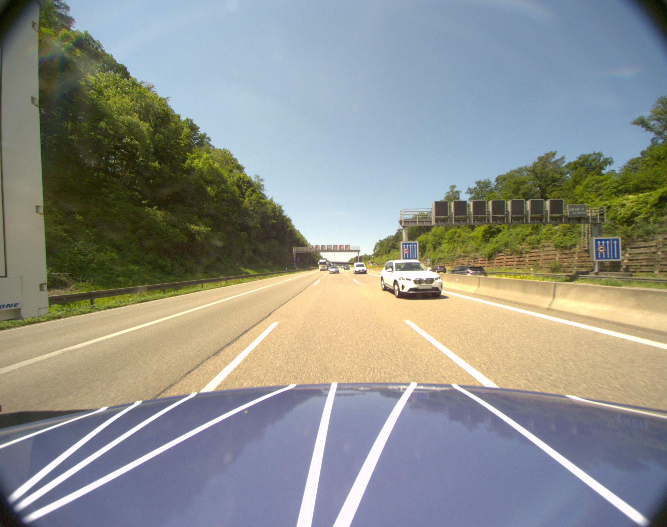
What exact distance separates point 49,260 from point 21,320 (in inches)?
21.3

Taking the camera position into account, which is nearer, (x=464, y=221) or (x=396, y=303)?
(x=396, y=303)

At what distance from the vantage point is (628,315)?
5050mm

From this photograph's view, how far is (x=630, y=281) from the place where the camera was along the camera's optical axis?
1994 centimetres

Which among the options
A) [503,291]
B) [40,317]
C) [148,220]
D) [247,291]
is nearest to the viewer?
[40,317]

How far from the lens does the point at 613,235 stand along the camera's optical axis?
25.2 metres

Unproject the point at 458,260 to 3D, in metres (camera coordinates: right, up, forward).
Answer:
(29.57, 1.31, 56.18)

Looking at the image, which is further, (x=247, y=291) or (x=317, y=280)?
(x=317, y=280)

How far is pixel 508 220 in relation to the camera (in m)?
23.6

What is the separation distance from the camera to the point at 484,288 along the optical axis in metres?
9.90

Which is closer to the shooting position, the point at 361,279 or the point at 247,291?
the point at 247,291

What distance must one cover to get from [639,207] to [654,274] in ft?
22.6

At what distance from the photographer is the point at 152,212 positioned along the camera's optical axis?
24920mm

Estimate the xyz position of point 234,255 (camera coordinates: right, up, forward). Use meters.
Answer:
(-17.33, 1.88, 40.46)

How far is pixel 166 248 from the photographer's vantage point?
25.6 meters

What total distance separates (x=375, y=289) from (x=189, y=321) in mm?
9866

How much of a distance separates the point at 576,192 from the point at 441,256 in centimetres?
2911

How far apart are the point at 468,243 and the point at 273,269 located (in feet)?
146

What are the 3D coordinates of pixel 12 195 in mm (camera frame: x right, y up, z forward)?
(-2721, 594, 1980)

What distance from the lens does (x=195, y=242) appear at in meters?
27.1

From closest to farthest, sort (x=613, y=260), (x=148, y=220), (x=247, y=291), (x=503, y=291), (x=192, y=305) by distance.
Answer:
(x=503, y=291) < (x=192, y=305) < (x=247, y=291) < (x=148, y=220) < (x=613, y=260)

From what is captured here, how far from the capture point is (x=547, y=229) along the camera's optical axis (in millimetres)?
33518

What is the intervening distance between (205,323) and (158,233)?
1968 cm
